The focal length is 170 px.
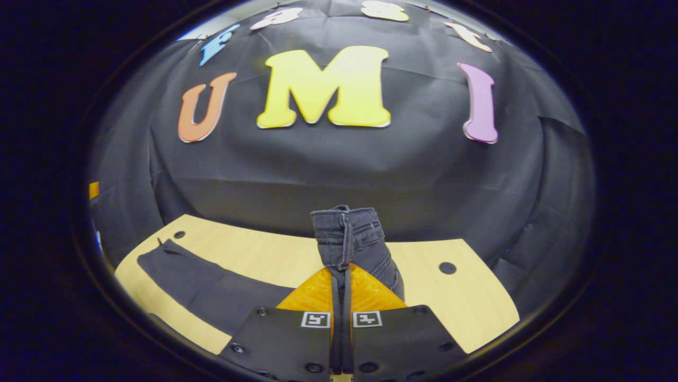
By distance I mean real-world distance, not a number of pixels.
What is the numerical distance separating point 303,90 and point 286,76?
0.281 feet

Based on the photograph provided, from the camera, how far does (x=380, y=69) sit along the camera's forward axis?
1.158ft

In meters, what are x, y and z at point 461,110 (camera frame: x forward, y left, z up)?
(0.375, -0.383, 0.306)

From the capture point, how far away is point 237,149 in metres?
0.441

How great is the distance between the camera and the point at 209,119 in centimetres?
40.3

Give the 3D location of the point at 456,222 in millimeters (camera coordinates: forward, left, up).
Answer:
(495, -412, -107)

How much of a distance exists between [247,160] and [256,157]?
34 millimetres

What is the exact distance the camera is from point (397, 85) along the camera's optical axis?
369mm

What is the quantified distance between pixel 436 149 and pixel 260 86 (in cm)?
56.1

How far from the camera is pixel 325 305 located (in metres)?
0.082

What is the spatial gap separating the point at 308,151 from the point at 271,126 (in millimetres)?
138

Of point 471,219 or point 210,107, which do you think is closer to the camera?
point 210,107

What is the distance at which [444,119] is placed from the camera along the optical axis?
0.387 m

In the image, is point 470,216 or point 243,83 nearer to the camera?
point 243,83

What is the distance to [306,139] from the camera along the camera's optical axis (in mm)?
434

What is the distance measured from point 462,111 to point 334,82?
408 mm

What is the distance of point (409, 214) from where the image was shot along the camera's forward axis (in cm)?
48.4

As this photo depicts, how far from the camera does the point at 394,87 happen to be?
0.373m

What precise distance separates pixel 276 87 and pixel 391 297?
1.831 ft

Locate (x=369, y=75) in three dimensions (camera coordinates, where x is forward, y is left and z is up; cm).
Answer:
(36.0, -8.2, 38.0)
